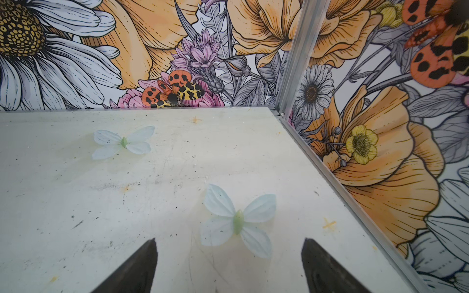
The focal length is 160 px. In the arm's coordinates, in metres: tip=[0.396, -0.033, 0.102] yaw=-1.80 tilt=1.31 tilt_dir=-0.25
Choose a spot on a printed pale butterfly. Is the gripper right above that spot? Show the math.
Printed pale butterfly: at (237, 220)
Spot straight below the gripper: (219, 291)
Error right in the picture ≈ 0.020 m
Error up in the picture ≈ 0.069 m
Picture right, in the arm's axes = (cos(yaw), sin(yaw)) = (cos(-1.80), sin(-1.80)) = (-0.227, -0.974)
Picture up, in the arm's axes = (-sin(yaw), cos(yaw)) = (0.974, -0.227)
Move = error right * picture right + error up * picture up = 0.020 * (-0.227, -0.974) + 0.069 * (0.974, -0.227) = (0.063, -0.035) m
New position = tip + move = (0.396, -0.033) + (0.063, -0.035) = (0.459, -0.068) m
Distance to move = sqrt(0.063^2 + (-0.035)^2) = 0.072 m
Lined up (within 0.02 m)? 0.072 >= 0.02, so no
